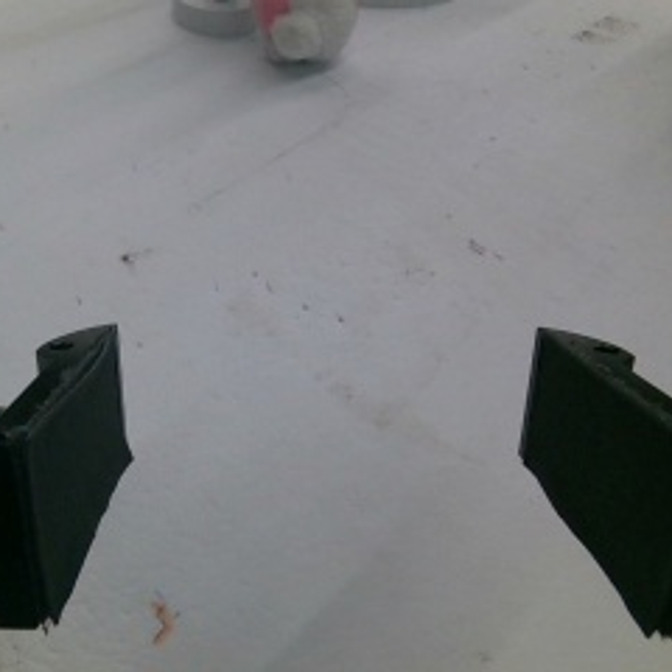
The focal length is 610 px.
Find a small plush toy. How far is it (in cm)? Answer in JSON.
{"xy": [317, 29], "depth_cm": 30.9}
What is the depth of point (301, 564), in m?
0.174
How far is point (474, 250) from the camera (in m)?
0.256
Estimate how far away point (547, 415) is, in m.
0.099
